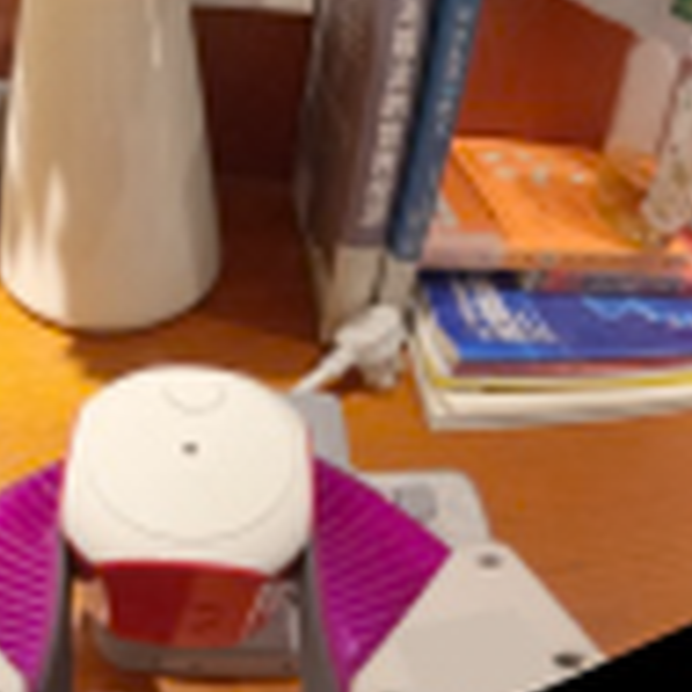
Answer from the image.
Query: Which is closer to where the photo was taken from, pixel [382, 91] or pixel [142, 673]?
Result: pixel [142, 673]
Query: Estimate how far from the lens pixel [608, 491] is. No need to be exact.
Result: around 30 cm
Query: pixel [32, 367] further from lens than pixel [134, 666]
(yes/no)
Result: yes
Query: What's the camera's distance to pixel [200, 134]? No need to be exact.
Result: around 30 cm
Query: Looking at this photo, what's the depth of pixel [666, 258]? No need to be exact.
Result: around 38 cm
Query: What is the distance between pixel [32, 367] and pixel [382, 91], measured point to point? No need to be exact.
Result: around 21 cm
